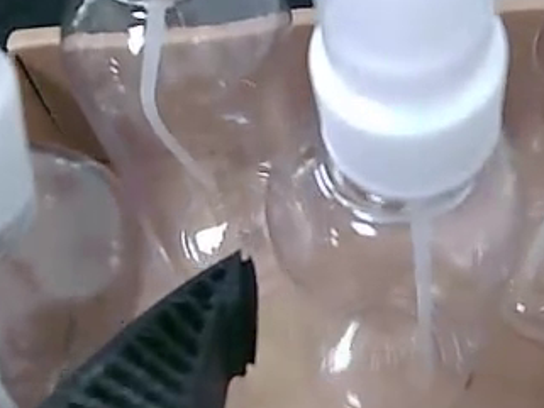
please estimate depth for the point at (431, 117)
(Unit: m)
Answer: 0.085 m
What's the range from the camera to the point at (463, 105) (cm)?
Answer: 8.4 cm
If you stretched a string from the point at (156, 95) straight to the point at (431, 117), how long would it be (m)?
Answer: 0.061 m
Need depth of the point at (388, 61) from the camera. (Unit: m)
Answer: 0.078 m
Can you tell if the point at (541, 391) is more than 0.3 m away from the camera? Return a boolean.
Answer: false
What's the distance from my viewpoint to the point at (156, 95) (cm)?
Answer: 13.2 cm
